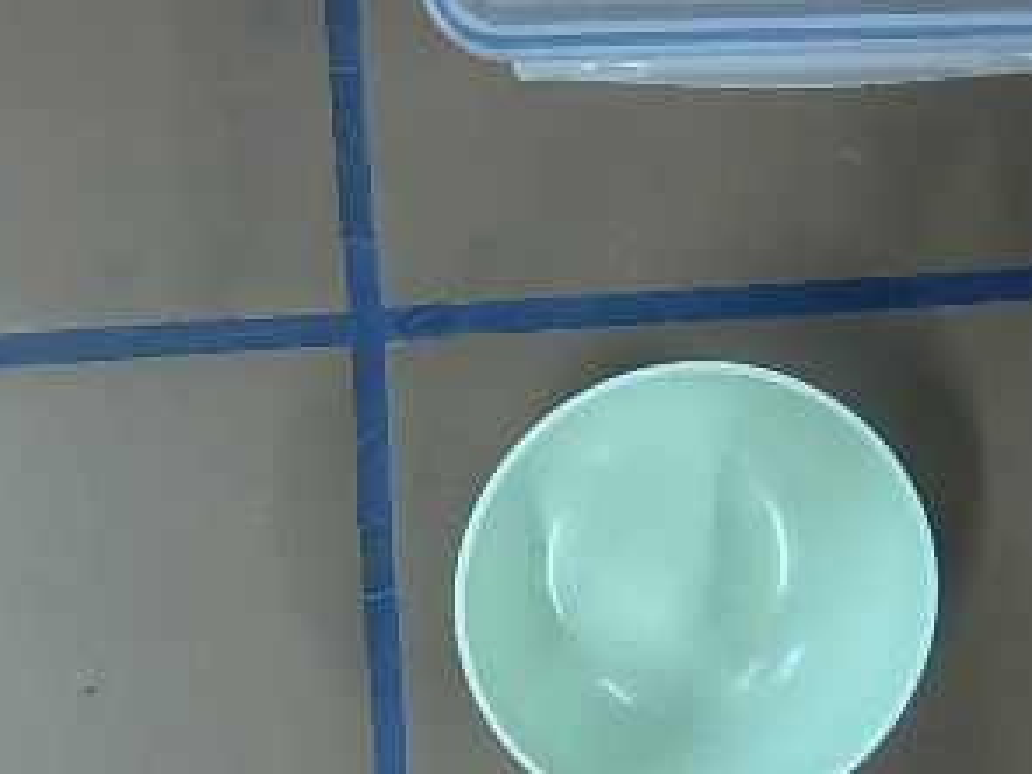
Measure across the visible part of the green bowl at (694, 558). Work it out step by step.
True span: about 13.5 cm
Opposite edges: (456, 595), (935, 595)
Apparent span = 935 - 456 = 479 px
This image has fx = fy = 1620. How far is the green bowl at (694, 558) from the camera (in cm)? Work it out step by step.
Depth = focal length * true span / apparent span = 1620 * 13.5 / 479 = 45.7 cm
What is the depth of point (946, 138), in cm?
48.9
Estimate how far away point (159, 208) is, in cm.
49.1
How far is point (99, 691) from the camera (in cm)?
51.5
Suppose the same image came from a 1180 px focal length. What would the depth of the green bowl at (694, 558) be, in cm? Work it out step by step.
Depth = focal length * true span / apparent span = 1180 * 13.5 / 479 = 33.3 cm
